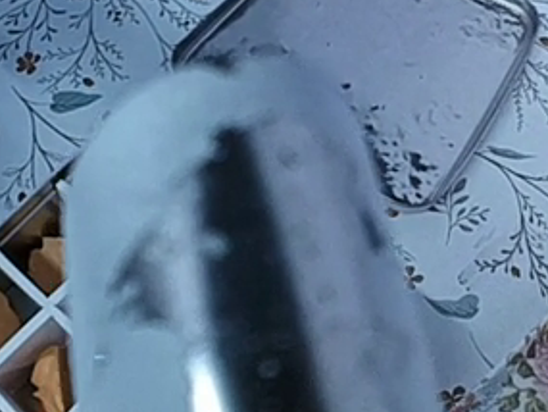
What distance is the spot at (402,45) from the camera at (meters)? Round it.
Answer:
approx. 0.40 m
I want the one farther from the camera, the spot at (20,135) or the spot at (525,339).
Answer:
the spot at (20,135)
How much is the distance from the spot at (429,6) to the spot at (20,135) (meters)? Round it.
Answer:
approx. 0.28 m
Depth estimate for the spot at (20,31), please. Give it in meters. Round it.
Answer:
approx. 0.42 m
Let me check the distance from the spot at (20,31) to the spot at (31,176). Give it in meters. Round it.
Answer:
approx. 0.12 m
